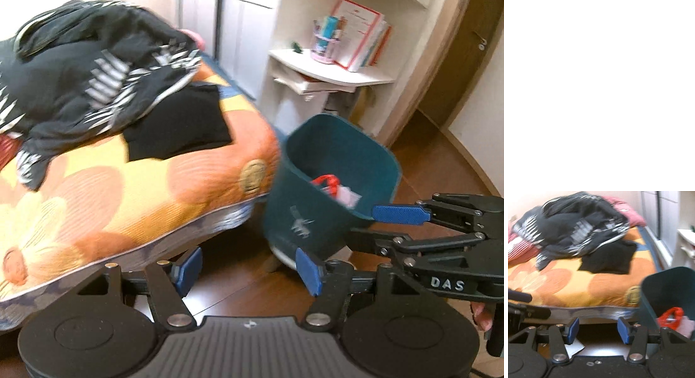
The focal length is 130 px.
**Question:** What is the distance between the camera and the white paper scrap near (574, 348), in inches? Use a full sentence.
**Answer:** The distance from the camera to the white paper scrap near (574, 348) is 27.0 in.

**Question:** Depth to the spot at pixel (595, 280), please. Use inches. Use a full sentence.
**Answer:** The camera sees the spot at pixel (595, 280) at a depth of 19.3 in.

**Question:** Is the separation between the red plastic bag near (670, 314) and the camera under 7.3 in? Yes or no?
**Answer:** no

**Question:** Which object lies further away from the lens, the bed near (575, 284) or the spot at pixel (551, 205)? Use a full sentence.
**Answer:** Out of the bed near (575, 284) and the spot at pixel (551, 205), the one further from the camera is the spot at pixel (551, 205).

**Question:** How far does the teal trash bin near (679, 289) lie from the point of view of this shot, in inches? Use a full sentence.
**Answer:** Measured from the camera, the teal trash bin near (679, 289) is 16.6 in away.

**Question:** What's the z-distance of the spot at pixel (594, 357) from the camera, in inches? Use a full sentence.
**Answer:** The camera sees the spot at pixel (594, 357) at a depth of 2.2 in.

